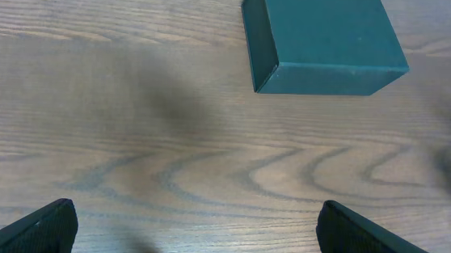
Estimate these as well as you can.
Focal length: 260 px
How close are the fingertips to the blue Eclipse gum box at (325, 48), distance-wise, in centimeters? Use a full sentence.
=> From the end effector fingertips to the blue Eclipse gum box it is 34.3 centimeters.
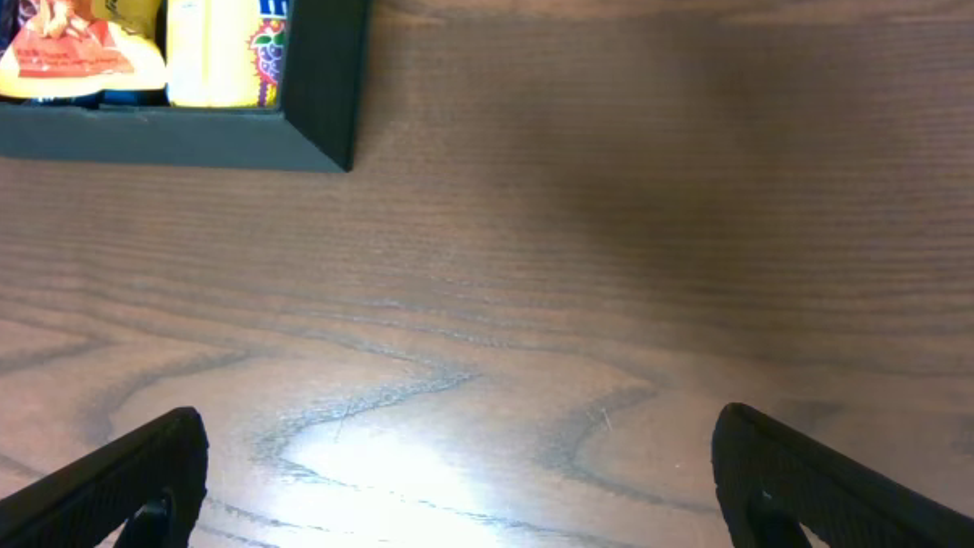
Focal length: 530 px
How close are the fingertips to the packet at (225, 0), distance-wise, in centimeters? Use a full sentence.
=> From the end effector fingertips to the packet at (225, 0) it is 18.3 centimeters.
